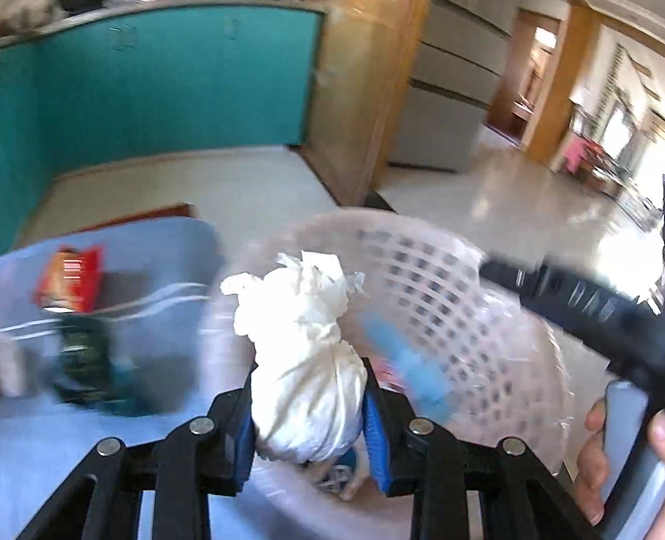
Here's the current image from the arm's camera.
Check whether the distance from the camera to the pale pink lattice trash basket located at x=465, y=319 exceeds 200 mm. Yes.
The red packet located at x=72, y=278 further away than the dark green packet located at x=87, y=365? Yes.
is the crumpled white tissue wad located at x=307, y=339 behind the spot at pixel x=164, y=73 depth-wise No.
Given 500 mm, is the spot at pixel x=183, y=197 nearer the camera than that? No.
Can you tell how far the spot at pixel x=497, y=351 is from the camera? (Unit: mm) 272 mm.
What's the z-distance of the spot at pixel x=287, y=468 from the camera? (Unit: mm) 121 mm.
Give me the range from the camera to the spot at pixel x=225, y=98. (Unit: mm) 1204 mm.
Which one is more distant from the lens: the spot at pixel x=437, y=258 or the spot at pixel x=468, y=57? The spot at pixel x=468, y=57.
